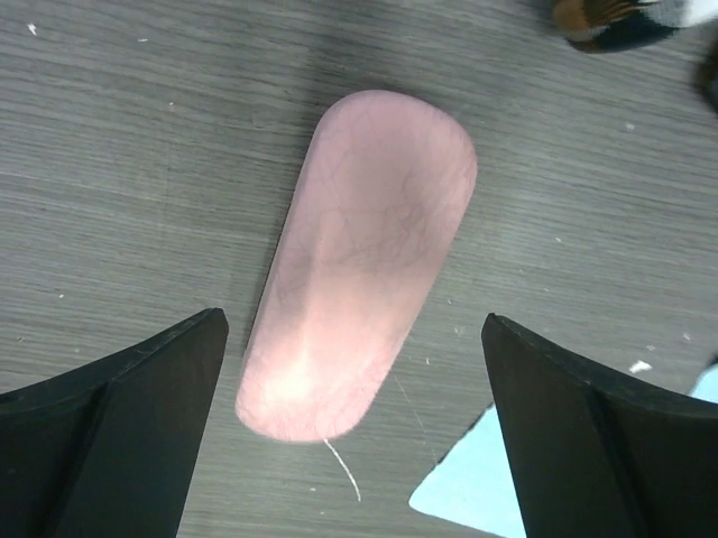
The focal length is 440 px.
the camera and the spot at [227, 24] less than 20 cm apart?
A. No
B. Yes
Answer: B. Yes
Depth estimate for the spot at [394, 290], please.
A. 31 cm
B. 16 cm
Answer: B. 16 cm
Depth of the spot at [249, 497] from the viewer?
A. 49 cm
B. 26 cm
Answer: B. 26 cm
